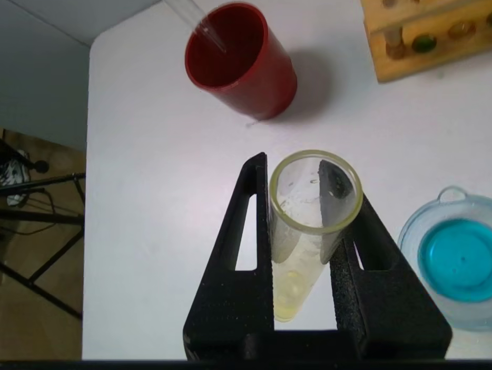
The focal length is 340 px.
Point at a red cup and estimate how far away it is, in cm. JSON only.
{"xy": [246, 75], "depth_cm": 27.2}
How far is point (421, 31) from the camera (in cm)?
30.2
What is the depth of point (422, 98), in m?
0.30
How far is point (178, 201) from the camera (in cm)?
39.4
